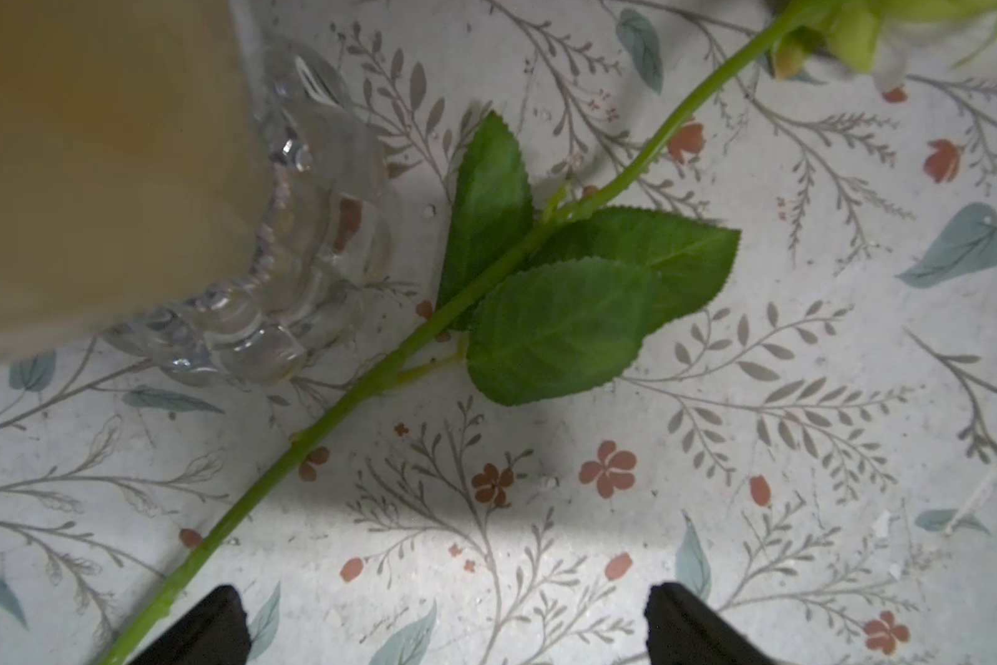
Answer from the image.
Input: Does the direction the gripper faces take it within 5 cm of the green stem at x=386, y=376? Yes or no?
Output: Yes
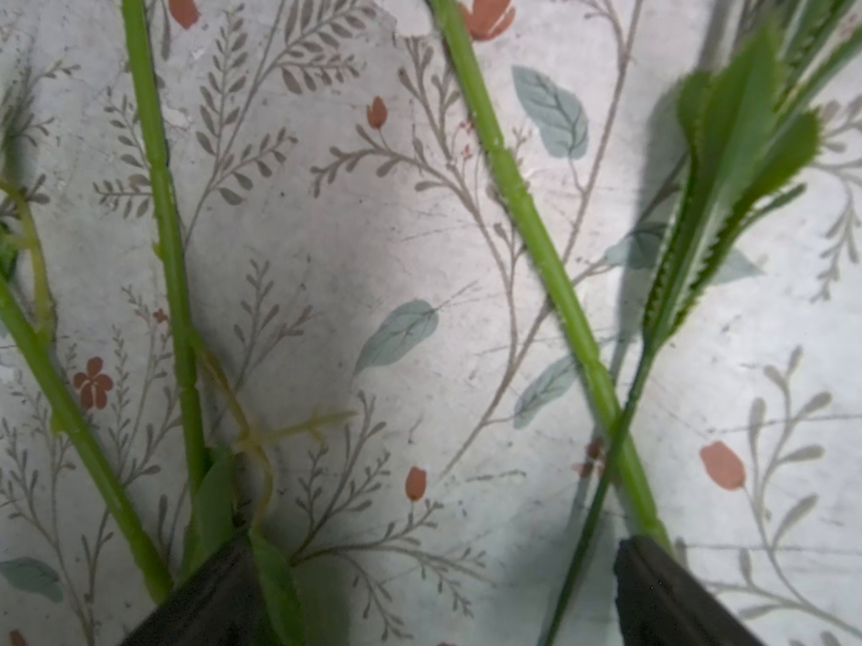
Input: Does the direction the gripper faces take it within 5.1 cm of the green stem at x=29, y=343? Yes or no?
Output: No
